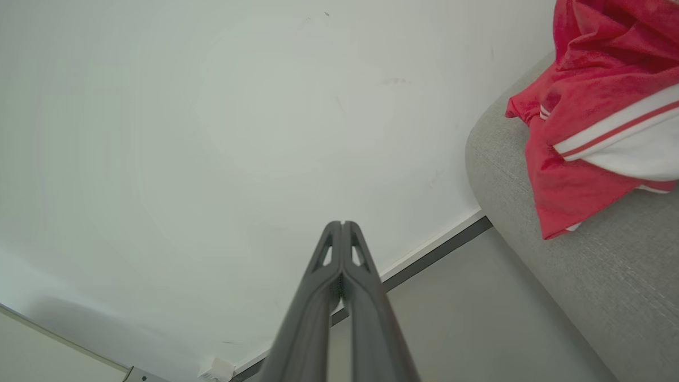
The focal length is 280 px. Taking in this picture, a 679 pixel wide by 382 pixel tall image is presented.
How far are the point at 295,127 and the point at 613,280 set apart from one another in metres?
0.521

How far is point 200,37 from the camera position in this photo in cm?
49.8

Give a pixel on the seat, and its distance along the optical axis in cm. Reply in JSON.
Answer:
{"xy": [618, 286], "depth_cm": 17.9}

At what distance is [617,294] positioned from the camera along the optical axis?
18.0cm

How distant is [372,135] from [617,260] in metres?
0.449

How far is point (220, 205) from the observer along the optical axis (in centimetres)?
65.0

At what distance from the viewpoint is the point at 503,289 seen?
555 millimetres

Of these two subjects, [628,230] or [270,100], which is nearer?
[628,230]

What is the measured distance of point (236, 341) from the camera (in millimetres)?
884

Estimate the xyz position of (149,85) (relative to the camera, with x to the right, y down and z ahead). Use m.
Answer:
(-0.361, -0.201, 0.533)

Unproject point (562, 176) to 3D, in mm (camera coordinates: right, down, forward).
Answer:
(165, -11, 198)

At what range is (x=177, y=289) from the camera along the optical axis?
2.535ft

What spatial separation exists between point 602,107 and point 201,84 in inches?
22.84

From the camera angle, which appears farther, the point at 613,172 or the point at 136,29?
the point at 136,29

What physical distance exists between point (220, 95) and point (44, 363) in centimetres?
80.6

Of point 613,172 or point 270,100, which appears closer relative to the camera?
point 613,172

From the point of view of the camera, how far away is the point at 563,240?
0.233m

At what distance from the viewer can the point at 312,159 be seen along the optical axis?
600 millimetres
